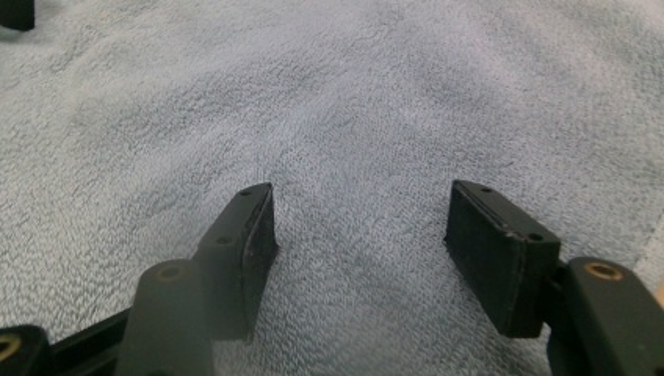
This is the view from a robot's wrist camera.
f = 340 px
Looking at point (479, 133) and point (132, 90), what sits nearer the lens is point (479, 133).
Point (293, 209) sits eleven centimetres from the camera.
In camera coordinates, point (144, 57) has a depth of seventeen centimetres.
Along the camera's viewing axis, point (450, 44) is seventeen centimetres out.
